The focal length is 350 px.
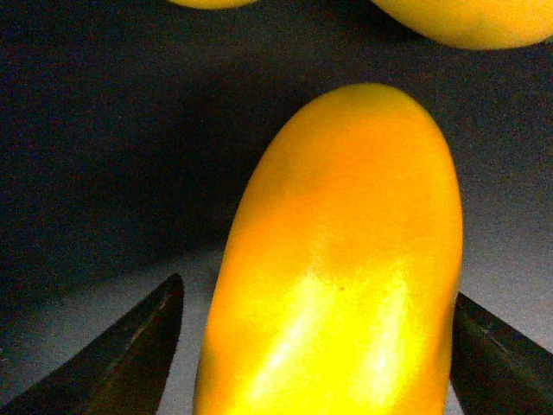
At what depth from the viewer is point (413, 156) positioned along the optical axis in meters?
0.073

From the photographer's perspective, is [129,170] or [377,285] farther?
[129,170]

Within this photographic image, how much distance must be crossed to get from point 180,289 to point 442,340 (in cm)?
6.8

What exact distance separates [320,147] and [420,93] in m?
0.057

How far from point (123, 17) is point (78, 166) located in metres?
0.053

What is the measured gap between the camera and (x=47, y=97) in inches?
4.57

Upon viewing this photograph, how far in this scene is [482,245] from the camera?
11.2 centimetres

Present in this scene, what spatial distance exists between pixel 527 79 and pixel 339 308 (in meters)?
0.101

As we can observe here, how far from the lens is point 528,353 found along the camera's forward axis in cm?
6.9

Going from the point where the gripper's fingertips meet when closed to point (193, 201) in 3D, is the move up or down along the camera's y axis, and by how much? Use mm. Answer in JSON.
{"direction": "up", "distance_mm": 26}

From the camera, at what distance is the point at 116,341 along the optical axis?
2.79 inches

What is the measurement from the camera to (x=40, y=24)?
116 mm

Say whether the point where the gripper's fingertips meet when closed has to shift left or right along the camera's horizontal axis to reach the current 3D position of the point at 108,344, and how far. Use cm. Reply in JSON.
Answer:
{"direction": "left", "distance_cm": 4.2}

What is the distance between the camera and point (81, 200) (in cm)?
11.6

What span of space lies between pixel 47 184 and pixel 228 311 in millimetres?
85

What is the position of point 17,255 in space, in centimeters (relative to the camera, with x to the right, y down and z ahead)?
(-8.8, 1.5, 11.6)

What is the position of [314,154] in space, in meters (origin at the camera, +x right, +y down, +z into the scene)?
(0.008, -0.012, 0.073)

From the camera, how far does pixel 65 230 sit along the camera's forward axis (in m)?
0.116

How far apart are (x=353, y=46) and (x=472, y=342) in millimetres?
92

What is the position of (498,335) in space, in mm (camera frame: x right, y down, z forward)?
(48, 27, 74)

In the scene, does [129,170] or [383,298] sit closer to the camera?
[383,298]

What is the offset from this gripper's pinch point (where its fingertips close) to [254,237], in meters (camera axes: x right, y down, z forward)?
(-0.013, -0.017, -0.026)

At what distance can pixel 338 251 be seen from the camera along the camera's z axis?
69 millimetres

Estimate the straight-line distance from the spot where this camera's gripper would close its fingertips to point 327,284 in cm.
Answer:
3.4
